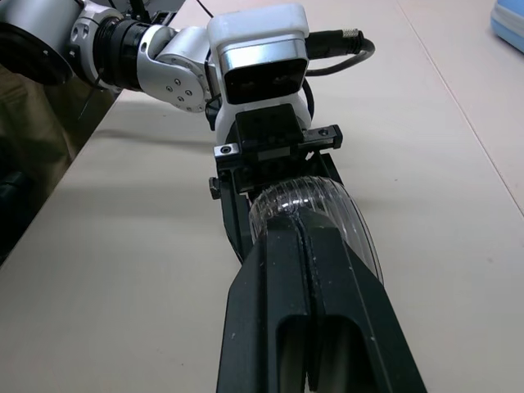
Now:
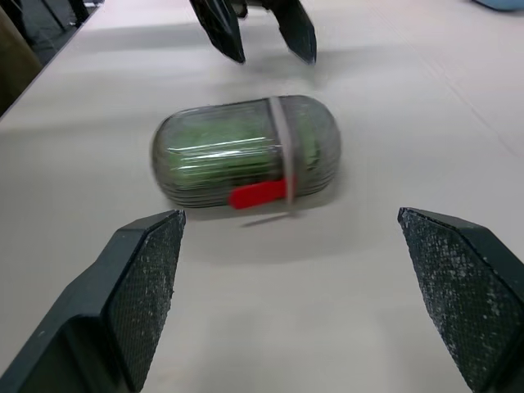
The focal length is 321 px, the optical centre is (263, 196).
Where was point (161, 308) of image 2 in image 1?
on the gripper
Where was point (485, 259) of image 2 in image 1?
on the gripper
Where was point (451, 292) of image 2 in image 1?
on the gripper
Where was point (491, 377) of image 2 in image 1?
on the gripper
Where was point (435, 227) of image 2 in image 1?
on the gripper
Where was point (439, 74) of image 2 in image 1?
[502, 176]
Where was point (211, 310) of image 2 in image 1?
out of view
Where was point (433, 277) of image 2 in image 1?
on the gripper
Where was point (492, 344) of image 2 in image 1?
on the gripper
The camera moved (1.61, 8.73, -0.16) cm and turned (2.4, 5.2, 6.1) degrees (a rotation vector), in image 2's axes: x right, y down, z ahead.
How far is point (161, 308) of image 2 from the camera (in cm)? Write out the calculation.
Match in image 1: it moves with the camera, so can't triangulate
Depth by eye ≈ 8.1 cm
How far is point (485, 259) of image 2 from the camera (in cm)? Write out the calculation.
Match in image 1: it moves with the camera, so can't triangulate
Depth by eye ≈ 6.5 cm
